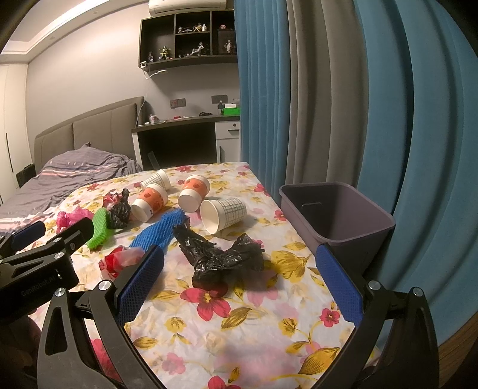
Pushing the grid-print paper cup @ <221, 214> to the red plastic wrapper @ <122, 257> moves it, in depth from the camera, closer
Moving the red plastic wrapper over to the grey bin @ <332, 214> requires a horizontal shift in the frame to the right.
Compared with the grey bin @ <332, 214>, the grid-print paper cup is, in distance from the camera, closer.
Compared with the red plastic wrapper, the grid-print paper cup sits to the right in the photo.
